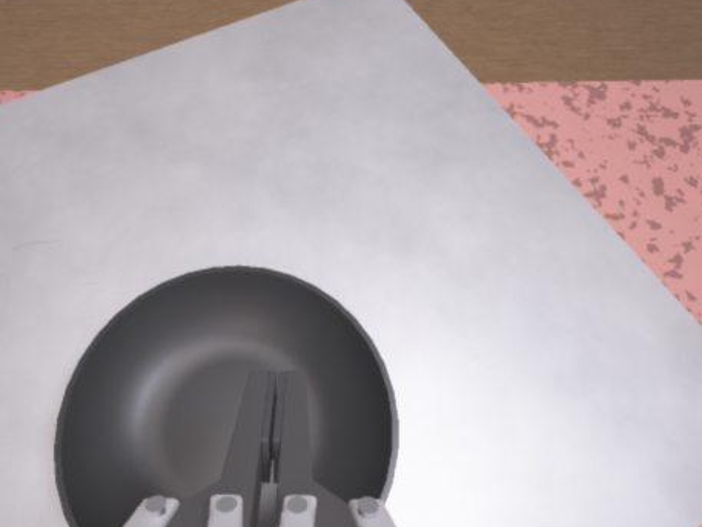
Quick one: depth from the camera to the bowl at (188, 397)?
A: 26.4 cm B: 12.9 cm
A
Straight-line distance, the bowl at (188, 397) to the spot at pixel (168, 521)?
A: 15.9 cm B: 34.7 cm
A
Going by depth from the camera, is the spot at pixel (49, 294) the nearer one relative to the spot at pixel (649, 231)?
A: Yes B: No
A
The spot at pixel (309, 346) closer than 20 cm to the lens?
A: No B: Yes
A
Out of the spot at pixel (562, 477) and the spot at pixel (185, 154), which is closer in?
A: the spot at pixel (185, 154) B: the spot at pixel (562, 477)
B
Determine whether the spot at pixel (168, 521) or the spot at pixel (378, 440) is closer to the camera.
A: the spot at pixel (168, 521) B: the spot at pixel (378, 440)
A
